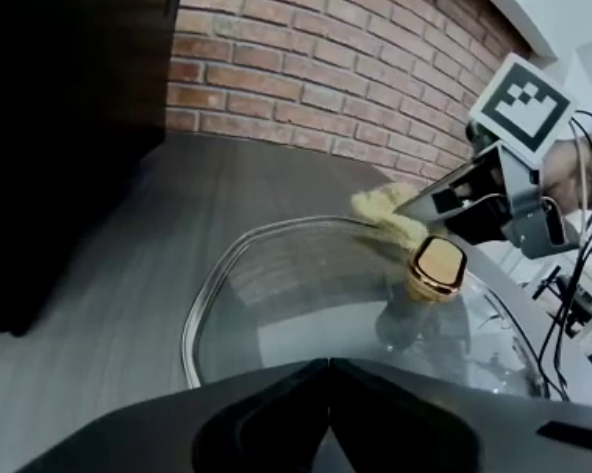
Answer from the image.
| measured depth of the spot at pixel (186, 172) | 0.351m. |
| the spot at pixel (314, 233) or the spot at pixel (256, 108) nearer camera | The spot at pixel (314, 233). |
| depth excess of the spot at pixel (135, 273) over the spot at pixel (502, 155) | 0.037m. |
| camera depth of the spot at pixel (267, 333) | 0.151m. |
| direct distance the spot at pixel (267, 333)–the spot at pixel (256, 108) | 0.582m. |
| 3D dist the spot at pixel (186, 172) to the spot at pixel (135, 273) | 0.226m. |
